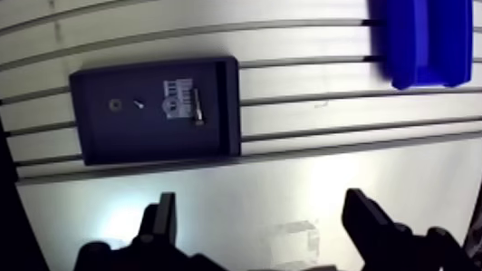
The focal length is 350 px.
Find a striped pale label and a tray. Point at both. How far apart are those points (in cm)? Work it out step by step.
Striped pale label: at (174, 88), depth ≈ 43.4 cm
Tray: at (94, 135), depth ≈ 45.9 cm
Difference in the image plane ≈ 12.5 cm
Depth difference = 45.9 - 43.4 = 2.5 cm
Distance = √(difference in the image plane² + depth difference²) = √(12.5² + 2.5²) = 12.7 cm
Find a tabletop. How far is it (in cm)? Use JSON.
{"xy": [317, 75], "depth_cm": 43.1}
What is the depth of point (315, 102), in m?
0.45
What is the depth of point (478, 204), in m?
0.50
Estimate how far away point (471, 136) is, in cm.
45.2
